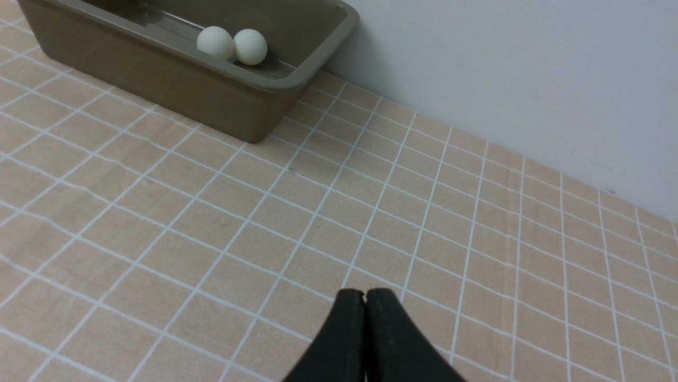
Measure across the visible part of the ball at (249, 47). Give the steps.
Physical size ≈ 3.7 cm
Edges: (234, 47), (267, 47)
Apparent size = 267 − 234 = 33 px
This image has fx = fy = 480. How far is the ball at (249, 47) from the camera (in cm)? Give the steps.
Distance = focal length × physical size ÷ apparent size = 480 × 3.7 ÷ 33 = 53.8 cm
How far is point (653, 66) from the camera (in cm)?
50.0
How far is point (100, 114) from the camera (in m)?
0.454
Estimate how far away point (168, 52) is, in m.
0.414
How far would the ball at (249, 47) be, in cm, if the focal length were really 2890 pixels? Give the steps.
Distance = focal length × physical size ÷ apparent size = 2890 × 3.7 ÷ 33 = 324.0 cm
